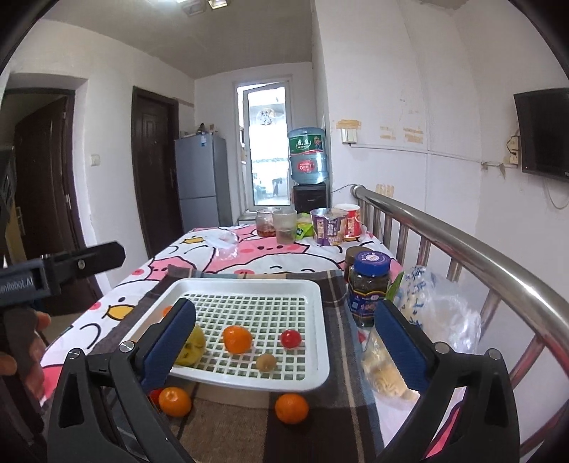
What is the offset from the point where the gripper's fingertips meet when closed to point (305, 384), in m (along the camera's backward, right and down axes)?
(-0.081, 0.026, 0.132)

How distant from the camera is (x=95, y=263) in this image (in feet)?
0.332

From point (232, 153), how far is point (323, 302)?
285.3cm

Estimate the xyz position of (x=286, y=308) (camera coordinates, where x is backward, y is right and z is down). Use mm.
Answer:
(-401, 8, 135)

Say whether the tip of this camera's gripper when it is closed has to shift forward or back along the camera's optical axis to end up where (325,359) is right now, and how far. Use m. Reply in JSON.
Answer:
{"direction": "forward", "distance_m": 0.116}

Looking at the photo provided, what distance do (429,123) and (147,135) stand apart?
2516 millimetres

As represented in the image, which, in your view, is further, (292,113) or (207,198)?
(292,113)

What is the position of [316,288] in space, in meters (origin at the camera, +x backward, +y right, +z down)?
(-0.416, 0.066, 0.098)

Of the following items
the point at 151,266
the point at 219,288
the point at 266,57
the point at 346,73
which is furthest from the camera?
the point at 266,57

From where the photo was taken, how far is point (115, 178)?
4.652ft

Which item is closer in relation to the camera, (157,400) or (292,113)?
(157,400)

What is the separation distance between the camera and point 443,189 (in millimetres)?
1165

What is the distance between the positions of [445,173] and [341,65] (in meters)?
0.975

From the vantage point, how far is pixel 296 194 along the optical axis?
1408mm

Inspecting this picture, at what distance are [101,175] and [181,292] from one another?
5.232 ft

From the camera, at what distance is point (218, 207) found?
251.7 centimetres

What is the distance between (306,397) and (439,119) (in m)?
1.631

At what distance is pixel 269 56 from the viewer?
210.1 centimetres

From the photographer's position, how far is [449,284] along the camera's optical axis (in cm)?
20.4

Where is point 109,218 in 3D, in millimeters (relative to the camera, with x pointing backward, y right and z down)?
(-1391, -1431, -161)

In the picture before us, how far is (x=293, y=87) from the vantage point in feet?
8.092

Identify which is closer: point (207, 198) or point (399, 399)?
point (399, 399)

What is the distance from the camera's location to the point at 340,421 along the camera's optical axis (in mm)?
181

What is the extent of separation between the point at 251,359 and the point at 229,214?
274.0 centimetres

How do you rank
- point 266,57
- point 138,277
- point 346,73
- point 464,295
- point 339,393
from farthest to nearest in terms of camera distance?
point 266,57, point 346,73, point 138,277, point 339,393, point 464,295

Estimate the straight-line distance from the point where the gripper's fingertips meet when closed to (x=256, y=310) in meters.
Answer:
0.285

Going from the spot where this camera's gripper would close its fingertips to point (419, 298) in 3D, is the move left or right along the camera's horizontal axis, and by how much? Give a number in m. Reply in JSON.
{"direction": "right", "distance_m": 0.144}
